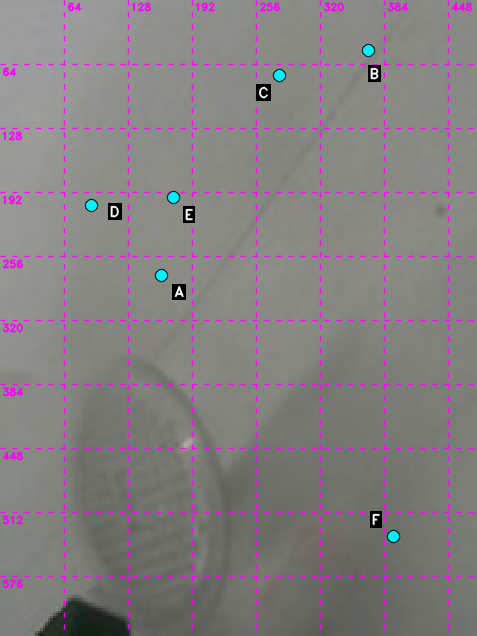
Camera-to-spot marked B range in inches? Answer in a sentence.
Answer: That's 10.2 in.
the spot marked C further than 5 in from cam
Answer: yep
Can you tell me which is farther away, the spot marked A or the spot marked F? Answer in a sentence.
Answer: I'd go with the spot marked A.
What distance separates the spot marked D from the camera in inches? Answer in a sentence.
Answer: I'd estimate 13.8 in.
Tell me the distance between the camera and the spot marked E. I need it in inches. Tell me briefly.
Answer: 12.6 in from the camera.
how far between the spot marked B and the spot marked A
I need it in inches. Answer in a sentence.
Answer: I get 4.4 in.
